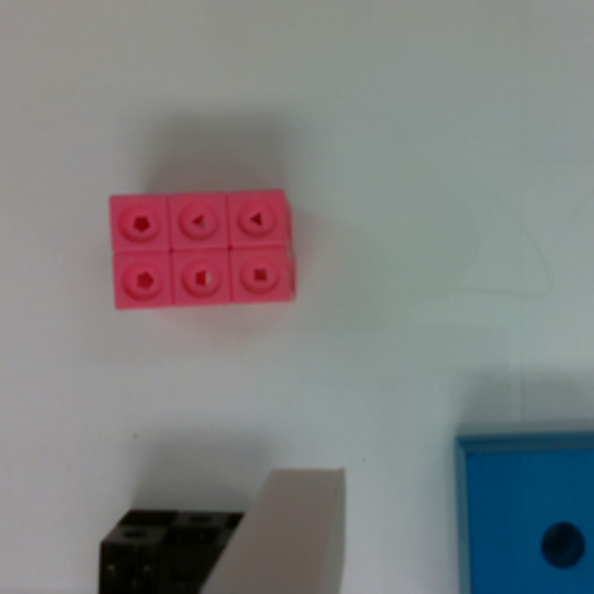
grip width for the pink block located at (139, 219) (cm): 2
